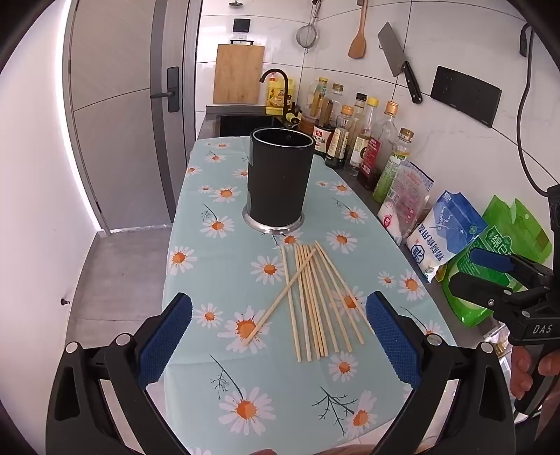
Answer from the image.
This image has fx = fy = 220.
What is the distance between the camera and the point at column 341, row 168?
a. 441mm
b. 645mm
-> b
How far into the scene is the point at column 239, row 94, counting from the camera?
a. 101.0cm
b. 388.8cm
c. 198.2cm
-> a
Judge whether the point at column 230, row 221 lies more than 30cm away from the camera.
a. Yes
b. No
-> a
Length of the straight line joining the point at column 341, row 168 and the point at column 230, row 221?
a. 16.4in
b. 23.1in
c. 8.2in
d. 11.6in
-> a
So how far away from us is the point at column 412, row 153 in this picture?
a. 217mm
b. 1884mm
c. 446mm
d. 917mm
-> c
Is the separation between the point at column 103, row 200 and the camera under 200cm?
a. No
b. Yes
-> b
